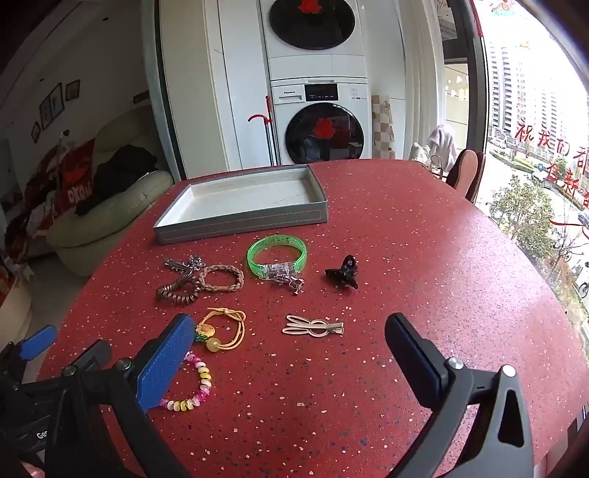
the surface at (180, 425) depth value (cm): 12.8
the surface at (163, 382) depth value (cm): 7.0
depth of the surface at (277, 379) (cm): 16.4
distance camera to the surface at (207, 247) (cm): 32.8
